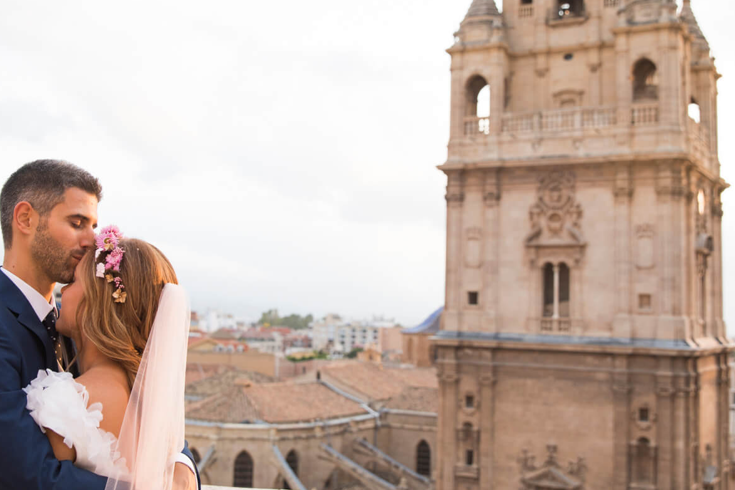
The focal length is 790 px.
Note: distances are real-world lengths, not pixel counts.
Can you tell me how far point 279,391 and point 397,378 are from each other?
15.4 meters

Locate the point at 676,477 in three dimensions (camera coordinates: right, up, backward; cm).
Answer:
(866, -650, -2302)

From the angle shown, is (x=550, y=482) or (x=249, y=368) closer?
(x=550, y=482)

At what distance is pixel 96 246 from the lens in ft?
10.9

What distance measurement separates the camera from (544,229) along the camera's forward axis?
2437cm

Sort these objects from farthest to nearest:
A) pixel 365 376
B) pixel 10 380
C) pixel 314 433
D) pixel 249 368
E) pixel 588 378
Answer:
pixel 249 368, pixel 365 376, pixel 314 433, pixel 588 378, pixel 10 380

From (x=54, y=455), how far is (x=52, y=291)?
848mm

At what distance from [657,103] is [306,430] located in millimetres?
22361

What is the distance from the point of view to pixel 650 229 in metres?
23.3

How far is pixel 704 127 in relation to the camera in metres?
28.1

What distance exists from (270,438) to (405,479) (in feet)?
22.8

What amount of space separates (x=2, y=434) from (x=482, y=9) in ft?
84.9

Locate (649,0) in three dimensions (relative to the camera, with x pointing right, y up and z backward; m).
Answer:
(8.63, 7.48, -24.10)

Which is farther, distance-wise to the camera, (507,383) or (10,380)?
(507,383)

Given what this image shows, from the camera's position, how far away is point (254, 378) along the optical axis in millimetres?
51386

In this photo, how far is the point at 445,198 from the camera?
25771 mm

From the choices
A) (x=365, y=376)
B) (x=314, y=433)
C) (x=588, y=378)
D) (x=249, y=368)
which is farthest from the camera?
(x=249, y=368)

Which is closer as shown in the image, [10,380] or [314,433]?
[10,380]

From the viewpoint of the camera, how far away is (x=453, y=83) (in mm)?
25917

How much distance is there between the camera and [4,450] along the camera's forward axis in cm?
273

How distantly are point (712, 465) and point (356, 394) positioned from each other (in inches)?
976

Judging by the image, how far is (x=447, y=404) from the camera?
82.4ft

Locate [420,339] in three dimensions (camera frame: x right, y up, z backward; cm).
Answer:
(498, -887, -7554)
